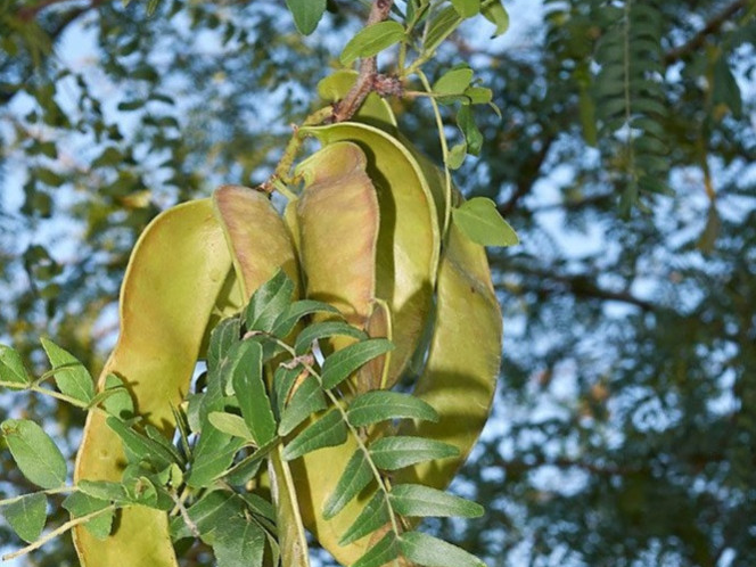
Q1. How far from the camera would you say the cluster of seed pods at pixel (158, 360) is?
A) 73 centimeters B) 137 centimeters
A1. A

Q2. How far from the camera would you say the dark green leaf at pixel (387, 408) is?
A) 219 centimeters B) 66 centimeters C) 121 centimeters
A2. B

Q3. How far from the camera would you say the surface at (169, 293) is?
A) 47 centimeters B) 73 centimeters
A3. B

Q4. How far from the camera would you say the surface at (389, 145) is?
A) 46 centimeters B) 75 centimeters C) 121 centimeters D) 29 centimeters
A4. B

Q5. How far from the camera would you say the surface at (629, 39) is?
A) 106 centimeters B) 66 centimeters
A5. A

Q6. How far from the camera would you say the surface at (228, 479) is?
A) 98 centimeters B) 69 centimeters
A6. B

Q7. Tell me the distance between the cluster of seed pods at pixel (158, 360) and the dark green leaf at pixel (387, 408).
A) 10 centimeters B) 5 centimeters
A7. A

